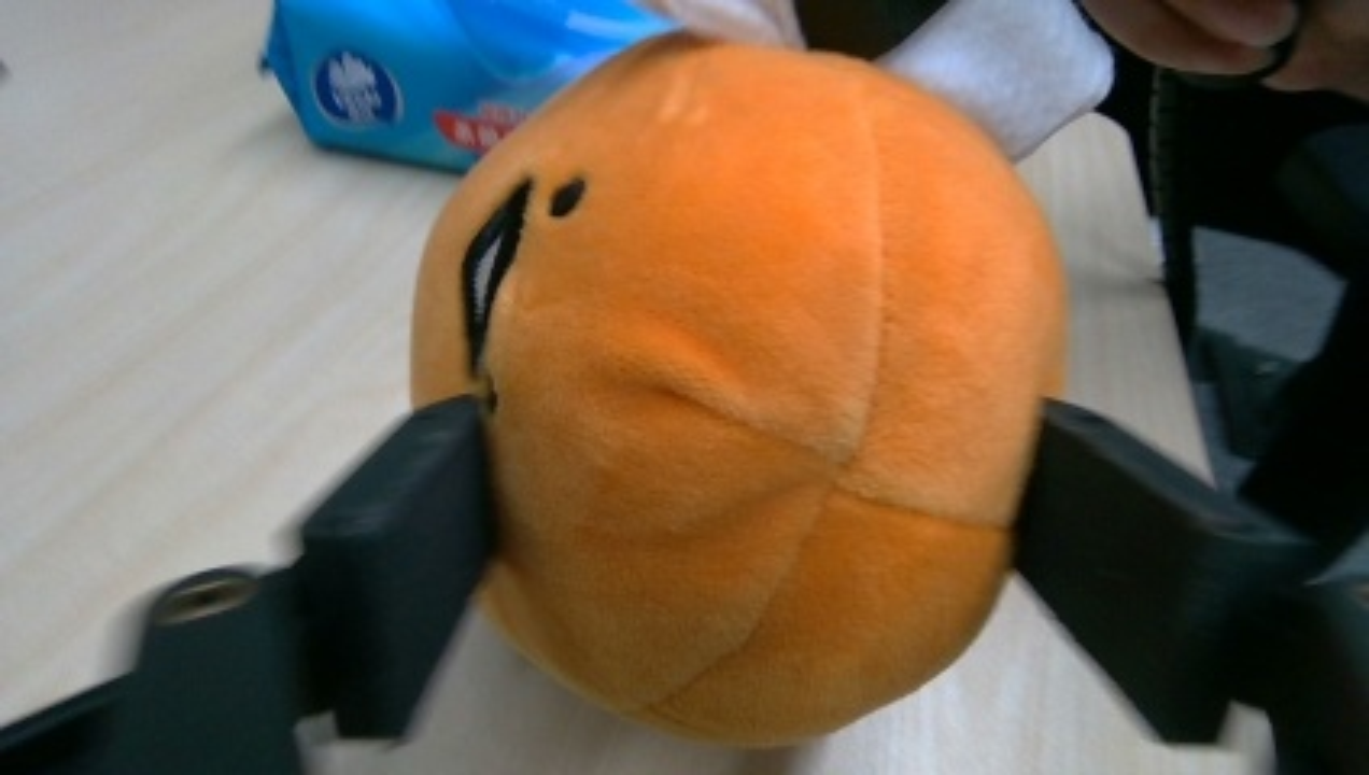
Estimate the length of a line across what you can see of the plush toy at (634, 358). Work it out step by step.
Real size ≈ 8.2 cm
Endpoints: (417, 299), (1024, 466)
Size in the image = sqrt((1024 - 417)^2 + (466 - 299)^2) = 630 px
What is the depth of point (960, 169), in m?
0.08
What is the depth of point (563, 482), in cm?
7.8
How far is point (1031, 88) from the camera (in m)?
0.11
